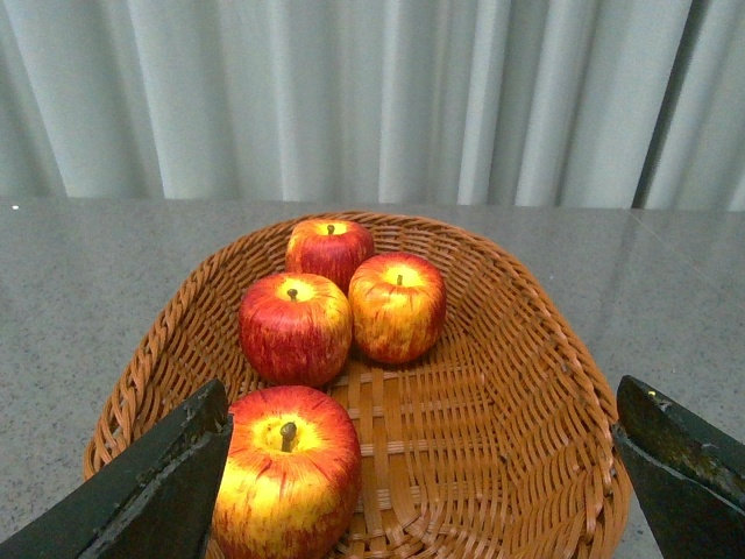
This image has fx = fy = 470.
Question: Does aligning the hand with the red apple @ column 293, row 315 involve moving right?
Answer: No

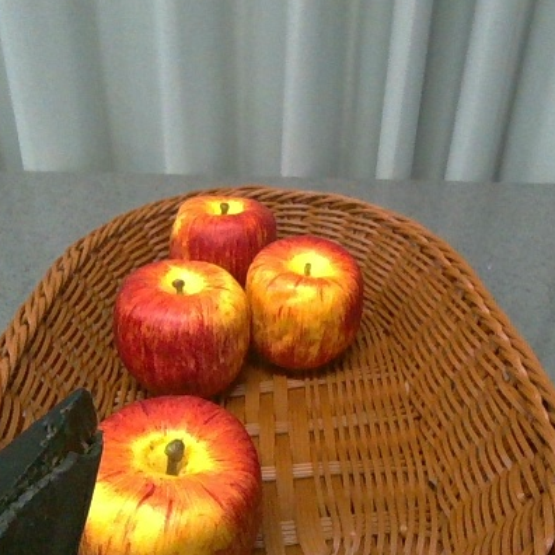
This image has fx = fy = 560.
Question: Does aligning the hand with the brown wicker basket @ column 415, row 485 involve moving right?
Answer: Yes

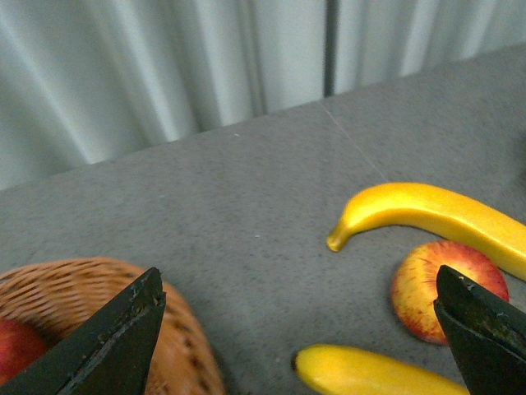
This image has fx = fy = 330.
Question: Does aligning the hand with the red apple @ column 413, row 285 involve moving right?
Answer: Yes

